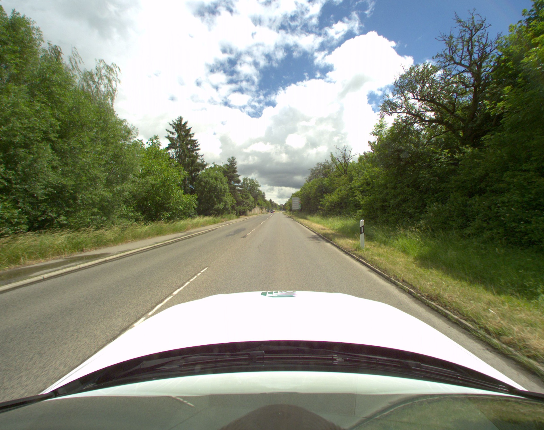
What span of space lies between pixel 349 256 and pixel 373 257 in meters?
1.13

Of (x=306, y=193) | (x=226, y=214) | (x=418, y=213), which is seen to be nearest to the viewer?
(x=418, y=213)

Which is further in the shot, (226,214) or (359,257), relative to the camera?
(226,214)

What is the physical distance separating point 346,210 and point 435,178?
40.6ft

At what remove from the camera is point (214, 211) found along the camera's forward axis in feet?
112

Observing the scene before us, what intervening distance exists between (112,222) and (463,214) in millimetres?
17093

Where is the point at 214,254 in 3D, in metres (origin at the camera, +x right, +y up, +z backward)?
(-2.05, -1.38, -7.81)

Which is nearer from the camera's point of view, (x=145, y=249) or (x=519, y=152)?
(x=519, y=152)

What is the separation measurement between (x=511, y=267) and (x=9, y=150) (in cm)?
1548

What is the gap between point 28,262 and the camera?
24.3 ft

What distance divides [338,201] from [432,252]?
768 inches

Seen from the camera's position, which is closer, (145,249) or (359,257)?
(359,257)

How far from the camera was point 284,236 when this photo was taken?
1247 cm

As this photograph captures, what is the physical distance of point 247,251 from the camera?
822 centimetres

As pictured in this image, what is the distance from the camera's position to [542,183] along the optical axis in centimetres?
531

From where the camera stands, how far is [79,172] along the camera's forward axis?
9.46m

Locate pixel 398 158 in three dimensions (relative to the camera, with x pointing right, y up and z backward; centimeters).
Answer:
(681, 302, -1147)

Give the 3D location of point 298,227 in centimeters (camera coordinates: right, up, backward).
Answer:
(219, -104, -1809)

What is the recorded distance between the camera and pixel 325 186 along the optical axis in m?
32.6

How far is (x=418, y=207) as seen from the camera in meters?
10.5

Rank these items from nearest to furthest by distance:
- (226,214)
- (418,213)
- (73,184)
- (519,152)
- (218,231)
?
1. (519,152)
2. (73,184)
3. (418,213)
4. (218,231)
5. (226,214)

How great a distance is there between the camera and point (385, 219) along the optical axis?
12305 millimetres

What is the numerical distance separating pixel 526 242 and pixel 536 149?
2.52 m
